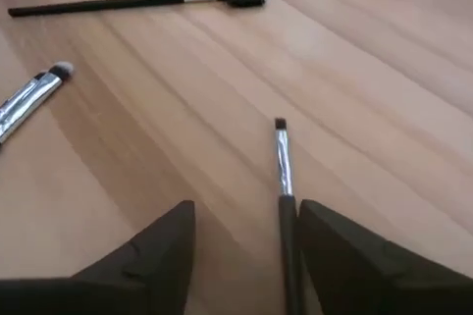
(1) Could you work out how far sideways the hand needs to shift to line up with the slim brush at 283,191? Tell me briefly.
Solution: Roughly 1.2 cm right for the slim brush at 283,191.
(2) by how far is the slim brush at 283,191 above or below the gripper axis in the wrist cam image
Tell me briefly.
Solution: A correction of 0.4 cm up.
